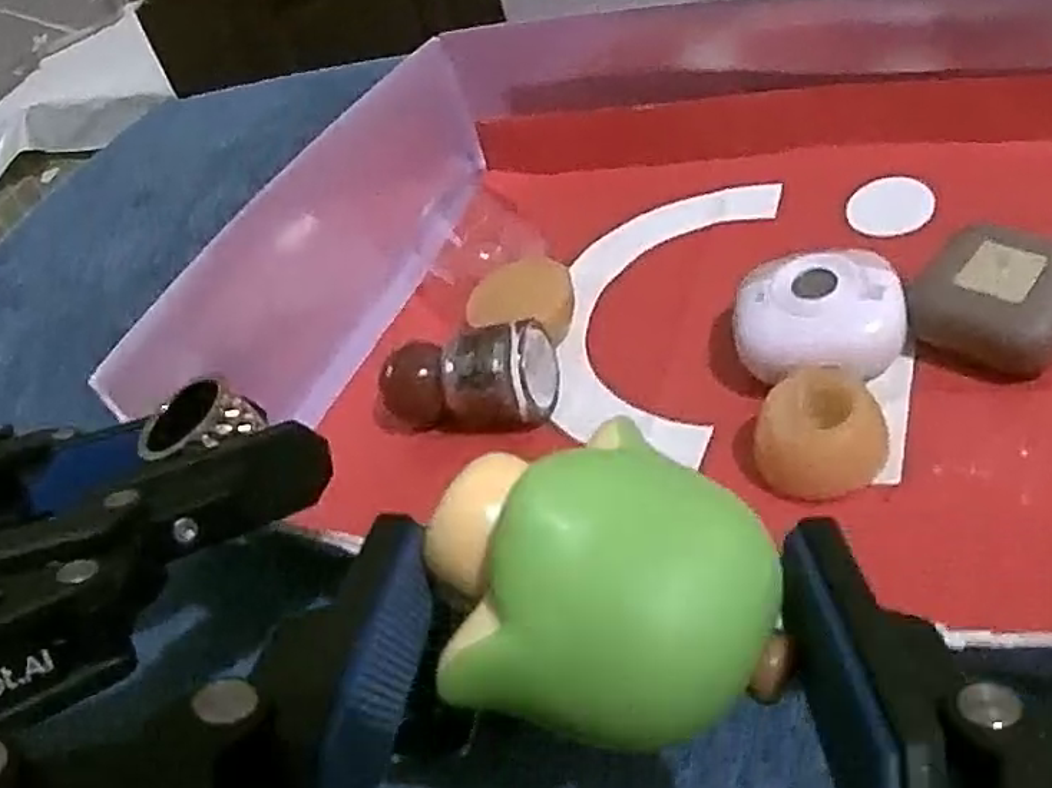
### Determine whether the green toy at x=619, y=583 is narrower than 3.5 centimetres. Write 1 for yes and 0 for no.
0

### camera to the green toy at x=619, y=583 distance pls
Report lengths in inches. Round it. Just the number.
4

